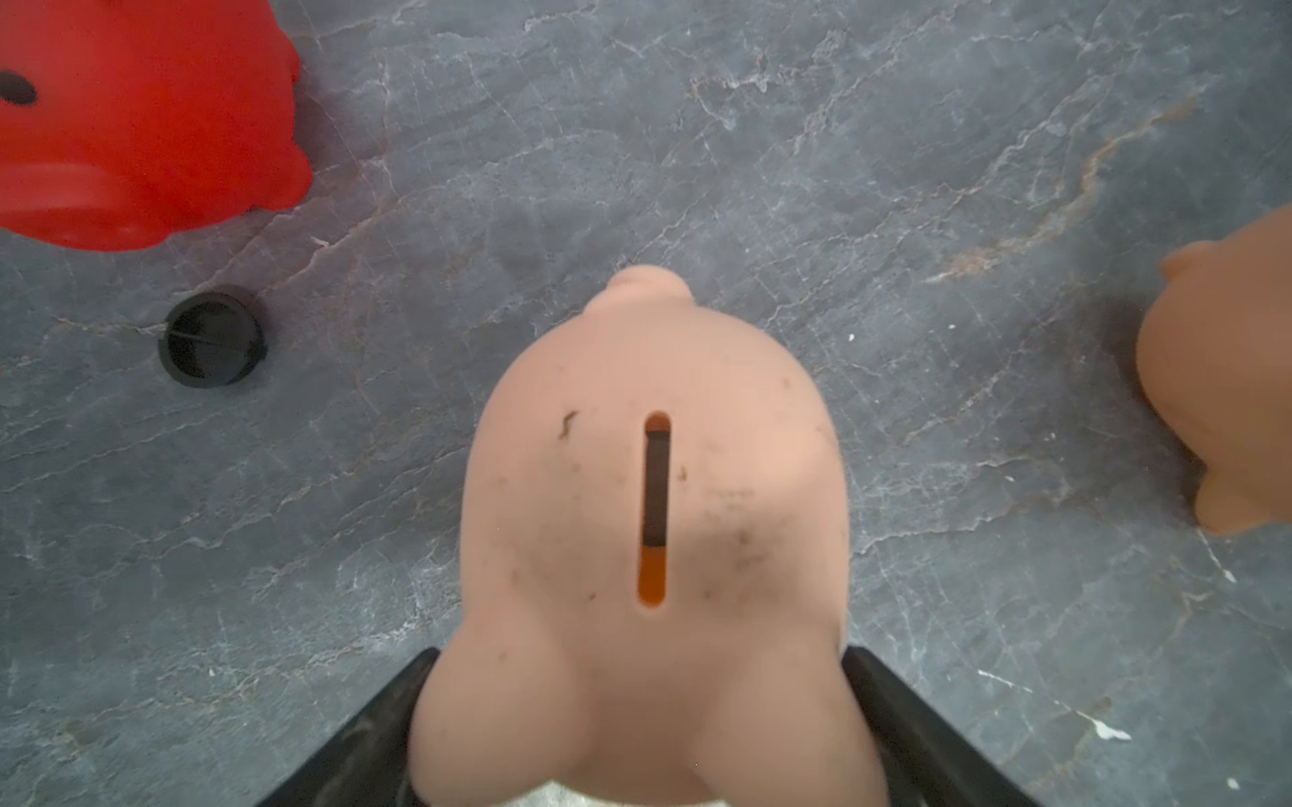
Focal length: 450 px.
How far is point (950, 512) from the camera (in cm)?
19.1
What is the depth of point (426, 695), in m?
0.07
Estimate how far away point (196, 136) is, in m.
0.14
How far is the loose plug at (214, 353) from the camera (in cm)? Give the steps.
Actual size: about 3.6 cm
Edge pixels: (192, 297), (228, 385)
Size in the image = sqrt((228 - 192)^2 + (385 - 297)^2) = 95 px
Depth = focal length * actual size / size in the image = 450 * 3.6 / 95 = 17.1 cm
